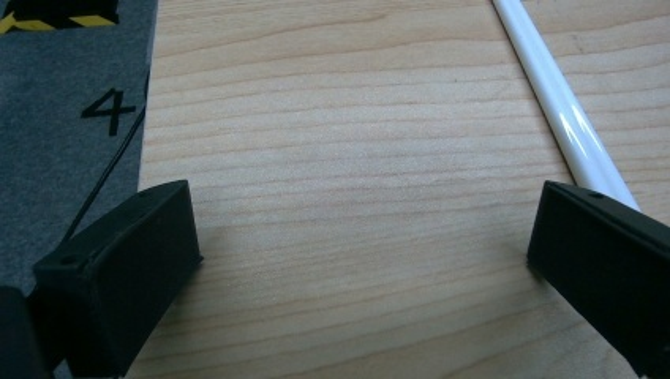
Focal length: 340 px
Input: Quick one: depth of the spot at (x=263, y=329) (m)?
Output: 0.093 metres
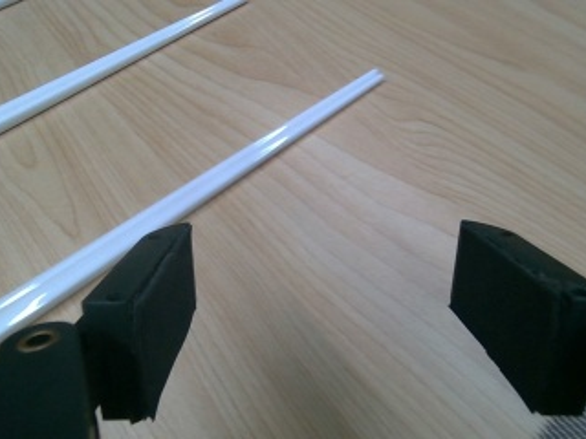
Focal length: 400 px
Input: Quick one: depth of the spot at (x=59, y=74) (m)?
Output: 0.213 metres
